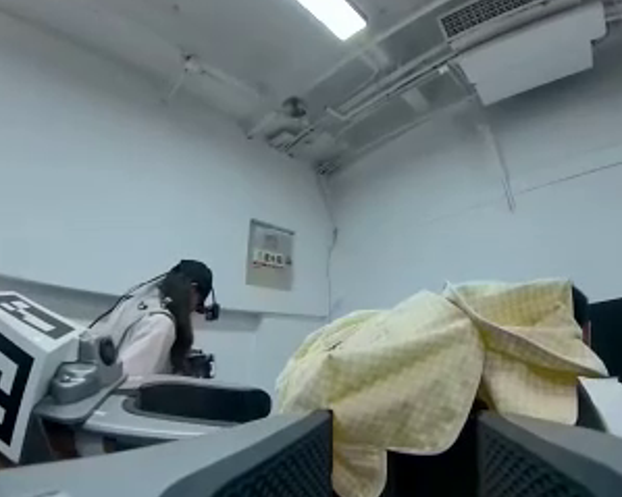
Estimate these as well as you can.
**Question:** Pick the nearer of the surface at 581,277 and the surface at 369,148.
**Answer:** the surface at 581,277

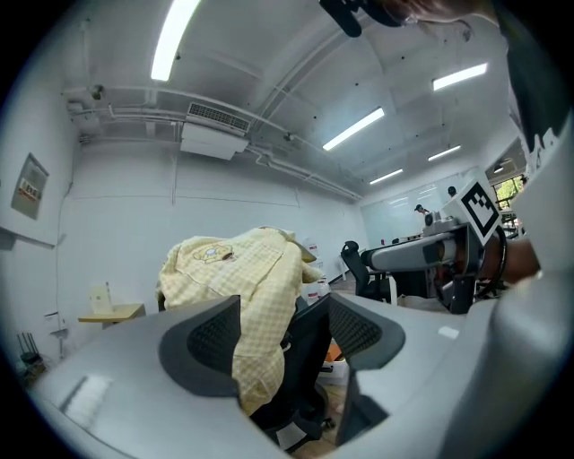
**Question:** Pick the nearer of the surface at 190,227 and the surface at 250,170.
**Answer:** the surface at 190,227

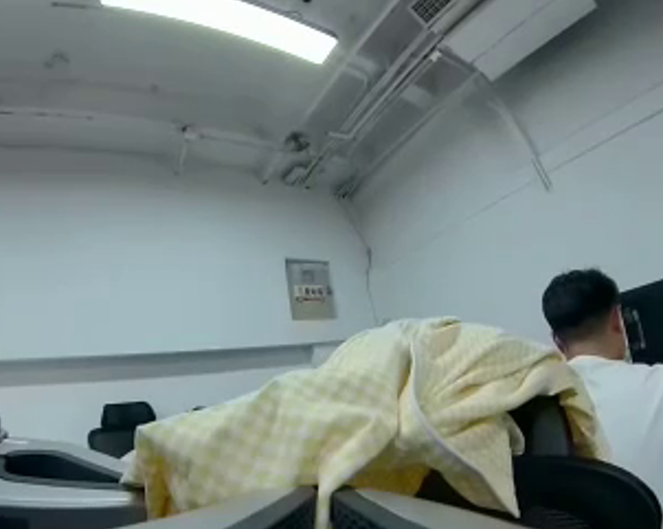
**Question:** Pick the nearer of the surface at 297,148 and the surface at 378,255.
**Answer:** the surface at 297,148

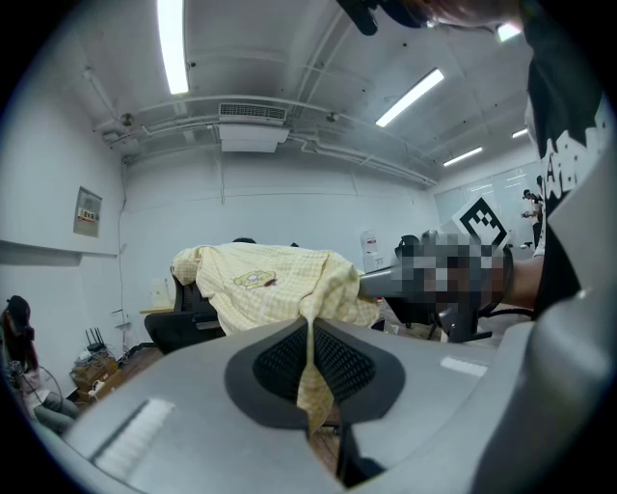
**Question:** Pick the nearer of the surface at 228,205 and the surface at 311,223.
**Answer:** the surface at 228,205

